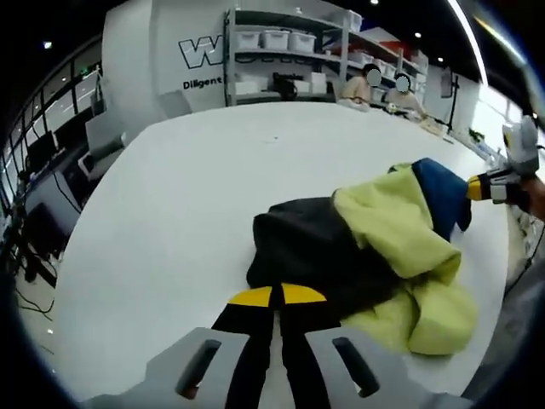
1. Would you say the spot at x=311, y=235 or the spot at x=152, y=277 is farther from the camera?
the spot at x=152, y=277
2. Please identify which of the spot at x=297, y=196 and the spot at x=321, y=289 is nearest the camera.
the spot at x=321, y=289
3. Order the spot at x=255, y=175 and the spot at x=227, y=66 by distance to the camera: which is closest?
the spot at x=255, y=175
4. Camera-to-spot at x=205, y=223 range? Round it.
21 cm
5. Estimate, in the real 3D scene, the distance from the spot at x=297, y=196 to the spot at x=311, y=235. Round it.
13 cm
6. How much is the distance from the spot at x=205, y=223 to the spot at x=321, y=289? Round it.
16 cm
7. What distance is there between the spot at x=255, y=175 and the spot at x=152, y=277? Round it.
22 cm
